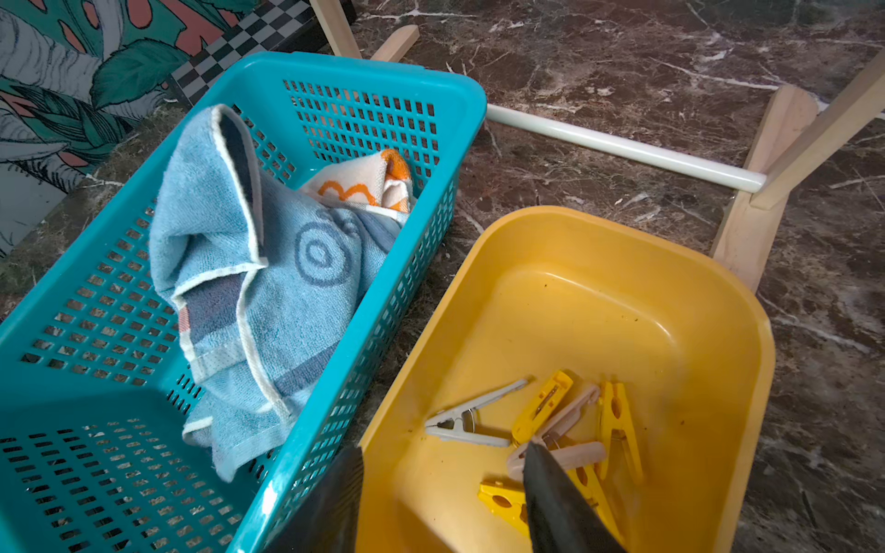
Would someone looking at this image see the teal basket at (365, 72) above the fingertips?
Yes.
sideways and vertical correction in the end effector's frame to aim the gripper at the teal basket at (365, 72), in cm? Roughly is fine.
Left by 6cm, then up by 12cm.
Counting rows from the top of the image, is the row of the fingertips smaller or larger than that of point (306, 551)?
Smaller.
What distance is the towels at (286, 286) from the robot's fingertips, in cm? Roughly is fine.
15cm.
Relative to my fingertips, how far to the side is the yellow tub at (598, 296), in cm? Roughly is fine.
Right by 12cm.
